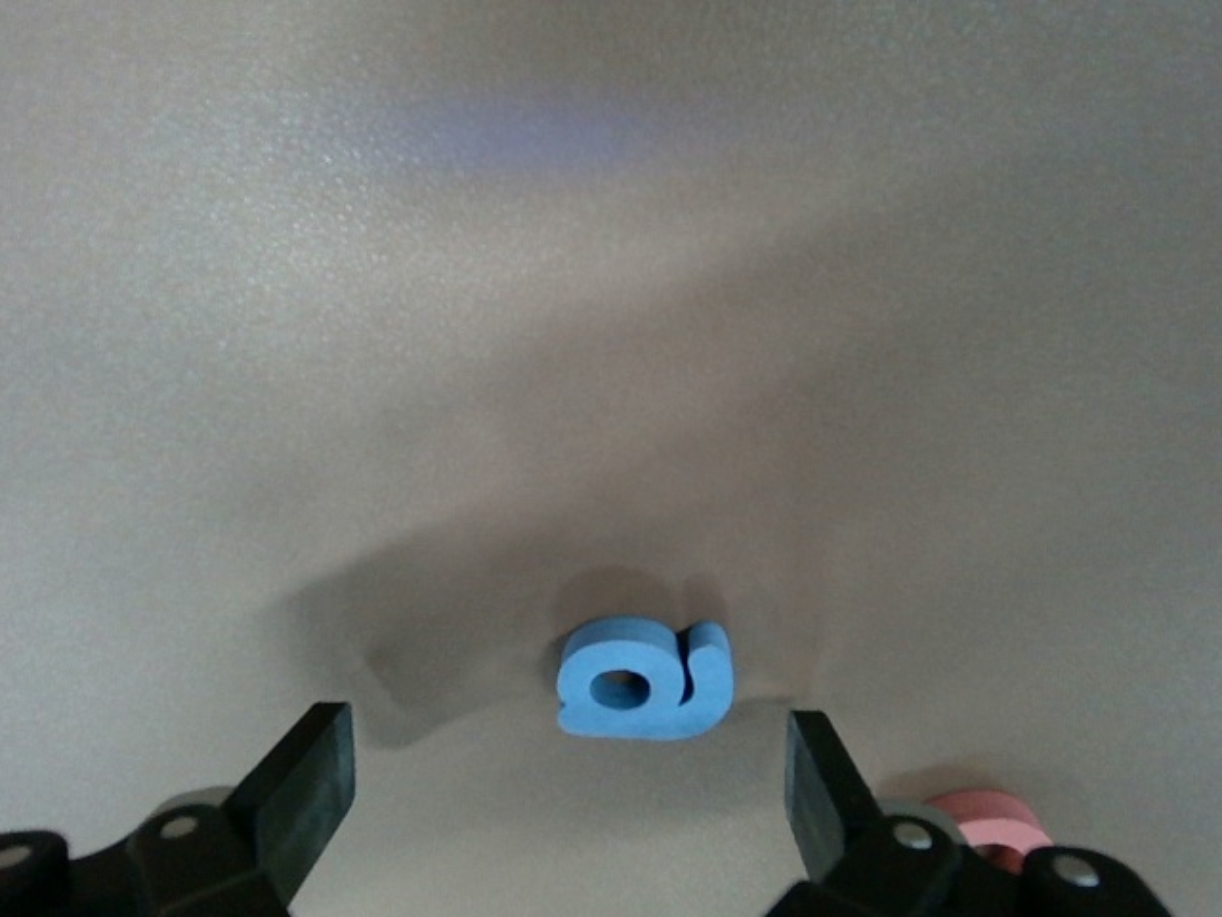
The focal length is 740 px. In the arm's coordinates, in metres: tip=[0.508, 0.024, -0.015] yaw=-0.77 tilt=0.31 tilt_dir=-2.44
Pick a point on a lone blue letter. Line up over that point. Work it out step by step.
Lone blue letter: at (648, 682)
Going straight down, the gripper lands at: (570, 746)
Error right in the image ≈ 0.017 m
Error up in the image ≈ 0.027 m
Image right, in the arm's axes = (cos(yaw), sin(yaw)) = (cos(-0.77), sin(-0.77)) = (0.718, -0.696)
Image up, in the arm's axes = (-sin(yaw), cos(yaw)) = (0.696, 0.718)
Move = error right × image right + error up × image up = 0.017 × (0.718, -0.696) + 0.027 × (0.696, 0.718) = (0.031, 0.008) m
New position = tip + move = (0.508, 0.024) + (0.031, 0.008) = (0.539, 0.032) m
Distance to move = √(0.031² + 0.008²) = 0.032 m
Already lined up (within 0.02 m)? 0.032 ≥ 0.02, so no
